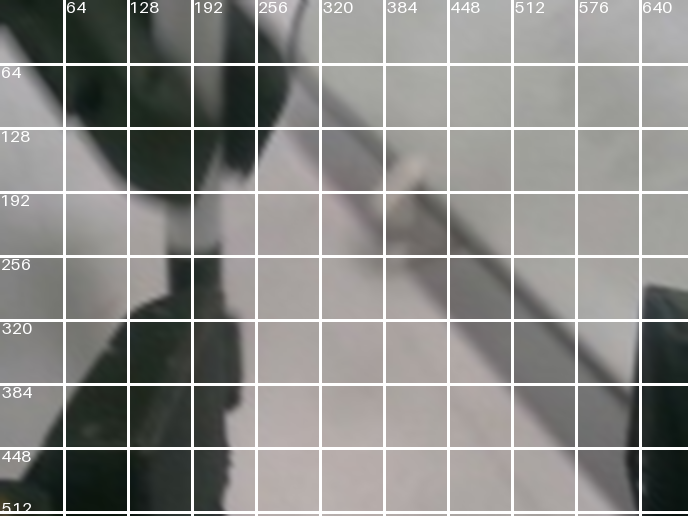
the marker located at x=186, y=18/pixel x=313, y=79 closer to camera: the marker located at x=186, y=18
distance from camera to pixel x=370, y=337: 28.2 cm
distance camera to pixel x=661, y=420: 9.4 cm
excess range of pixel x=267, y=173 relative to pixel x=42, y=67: 21.0 cm
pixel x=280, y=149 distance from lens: 36.7 cm
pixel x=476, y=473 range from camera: 23.9 cm
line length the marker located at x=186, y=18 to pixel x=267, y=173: 22.6 cm
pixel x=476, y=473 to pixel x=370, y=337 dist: 6.1 cm
